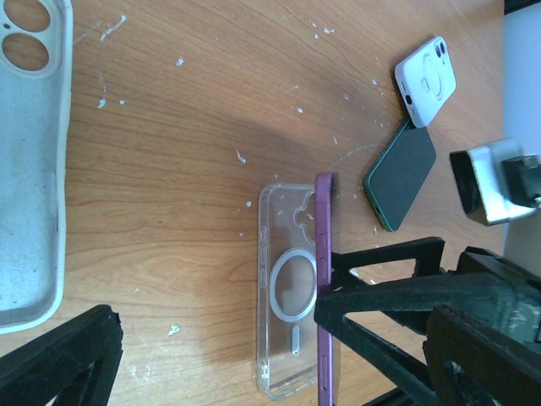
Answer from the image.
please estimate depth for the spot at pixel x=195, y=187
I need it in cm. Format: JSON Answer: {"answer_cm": 19.9}
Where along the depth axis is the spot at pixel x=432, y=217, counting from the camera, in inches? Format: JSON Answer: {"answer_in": 16.7}
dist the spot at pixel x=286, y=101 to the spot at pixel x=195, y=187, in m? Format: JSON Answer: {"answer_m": 0.103}
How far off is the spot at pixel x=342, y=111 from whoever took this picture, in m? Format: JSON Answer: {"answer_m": 0.300}
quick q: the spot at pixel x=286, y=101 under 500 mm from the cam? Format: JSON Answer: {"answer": true}
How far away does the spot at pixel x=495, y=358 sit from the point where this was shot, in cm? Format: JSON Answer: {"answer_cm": 6.4}
